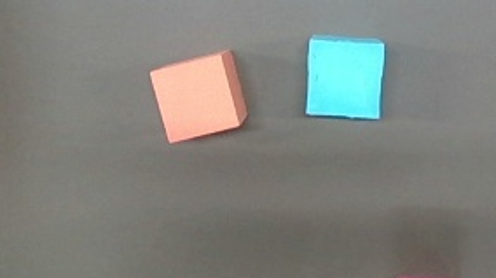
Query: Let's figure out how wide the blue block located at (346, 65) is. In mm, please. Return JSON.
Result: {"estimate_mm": 58}
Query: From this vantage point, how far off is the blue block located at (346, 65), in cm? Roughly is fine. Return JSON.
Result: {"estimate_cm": 54}
